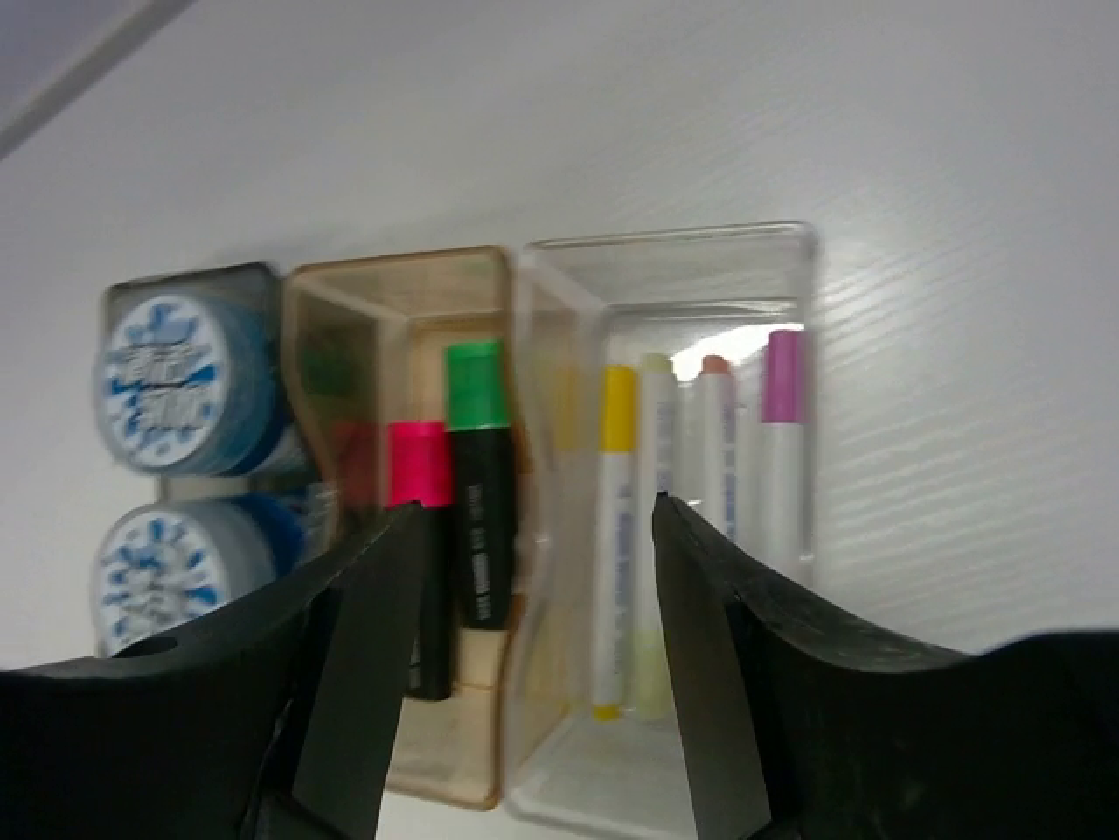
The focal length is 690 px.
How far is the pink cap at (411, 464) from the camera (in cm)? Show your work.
Real size: about 2.4 cm
Edge pixels: (390, 464), (450, 464)
Size in the image = 450 - 390 = 60 px
Depth = focal length * real size / size in the image = 690 * 2.4 / 60 = 27.6 cm
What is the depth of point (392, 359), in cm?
28.3
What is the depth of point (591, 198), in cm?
25.7
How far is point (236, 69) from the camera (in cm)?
32.6
